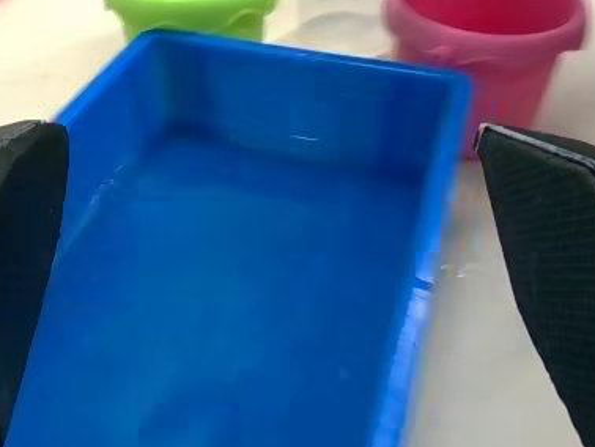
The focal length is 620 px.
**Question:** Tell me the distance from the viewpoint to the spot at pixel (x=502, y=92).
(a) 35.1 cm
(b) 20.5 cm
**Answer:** a

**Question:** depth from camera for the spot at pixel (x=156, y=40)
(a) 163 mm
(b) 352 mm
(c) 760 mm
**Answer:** b

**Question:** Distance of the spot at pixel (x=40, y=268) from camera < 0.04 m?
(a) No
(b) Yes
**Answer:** a

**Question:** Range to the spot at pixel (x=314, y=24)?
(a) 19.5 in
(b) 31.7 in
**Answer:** a

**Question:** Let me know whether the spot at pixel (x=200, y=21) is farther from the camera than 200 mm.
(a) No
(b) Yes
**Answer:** b

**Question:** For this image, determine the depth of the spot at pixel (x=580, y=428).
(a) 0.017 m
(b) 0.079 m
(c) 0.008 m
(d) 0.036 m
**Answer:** b

